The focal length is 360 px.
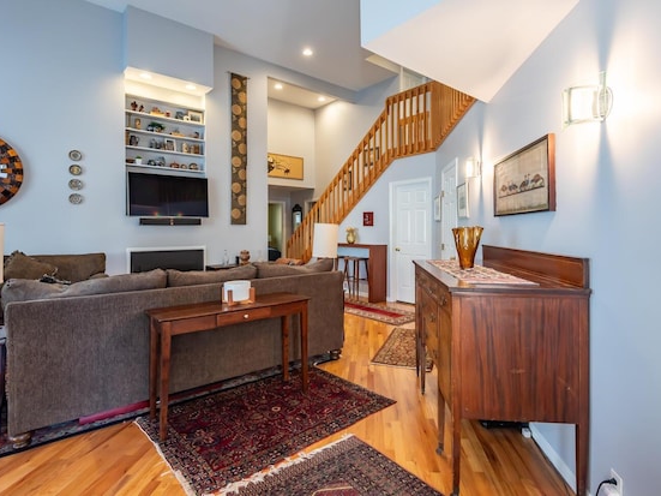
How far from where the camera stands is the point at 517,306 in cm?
169

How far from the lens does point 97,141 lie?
494cm

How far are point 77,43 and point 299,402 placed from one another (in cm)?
535

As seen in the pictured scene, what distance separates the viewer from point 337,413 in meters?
2.50

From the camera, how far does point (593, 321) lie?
1.62 metres

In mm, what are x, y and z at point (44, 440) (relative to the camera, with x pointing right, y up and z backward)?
(-1712, -1151, -2177)

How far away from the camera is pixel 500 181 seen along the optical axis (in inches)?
111

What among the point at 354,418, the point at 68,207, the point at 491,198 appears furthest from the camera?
the point at 68,207

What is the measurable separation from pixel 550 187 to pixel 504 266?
2.69 feet

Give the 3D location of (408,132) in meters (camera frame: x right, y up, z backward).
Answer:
(1.34, 1.98, -6.24)

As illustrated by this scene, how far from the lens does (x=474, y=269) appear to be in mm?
2416

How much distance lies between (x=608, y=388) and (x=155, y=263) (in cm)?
543

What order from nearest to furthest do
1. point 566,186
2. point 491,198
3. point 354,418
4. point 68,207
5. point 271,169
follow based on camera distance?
1. point 566,186
2. point 354,418
3. point 491,198
4. point 68,207
5. point 271,169

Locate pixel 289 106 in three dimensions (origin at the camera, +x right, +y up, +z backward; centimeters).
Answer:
(-101, 350, -897)

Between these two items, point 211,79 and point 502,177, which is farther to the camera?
point 211,79

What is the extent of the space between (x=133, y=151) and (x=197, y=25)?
2.10 meters

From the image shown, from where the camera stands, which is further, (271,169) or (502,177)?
(271,169)

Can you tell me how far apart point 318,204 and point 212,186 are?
229 cm

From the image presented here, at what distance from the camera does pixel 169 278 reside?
262cm

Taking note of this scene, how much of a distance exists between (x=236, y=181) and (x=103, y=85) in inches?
88.0

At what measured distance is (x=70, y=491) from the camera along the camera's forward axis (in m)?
1.76

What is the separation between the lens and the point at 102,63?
494 cm

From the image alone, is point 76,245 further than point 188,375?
Yes
